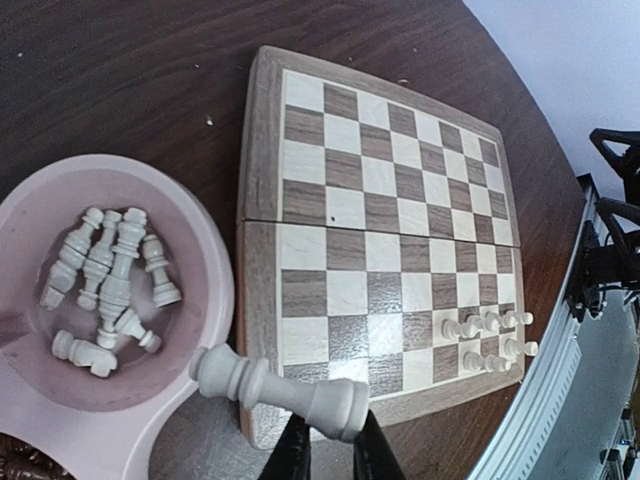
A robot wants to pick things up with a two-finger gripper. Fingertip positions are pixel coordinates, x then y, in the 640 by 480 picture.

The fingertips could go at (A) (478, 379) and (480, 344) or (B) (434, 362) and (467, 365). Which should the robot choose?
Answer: A

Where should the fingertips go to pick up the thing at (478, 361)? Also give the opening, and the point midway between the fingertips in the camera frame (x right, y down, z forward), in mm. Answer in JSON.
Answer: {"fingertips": [[474, 382], [480, 342]], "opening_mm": 35, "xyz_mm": [126, 96, 257]}

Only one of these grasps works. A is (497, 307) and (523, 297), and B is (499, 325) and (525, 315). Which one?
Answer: B

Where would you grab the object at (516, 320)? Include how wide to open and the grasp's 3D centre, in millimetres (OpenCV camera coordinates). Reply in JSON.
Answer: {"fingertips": [[500, 325], [523, 310]], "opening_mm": 47, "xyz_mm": [180, 67, 294]}

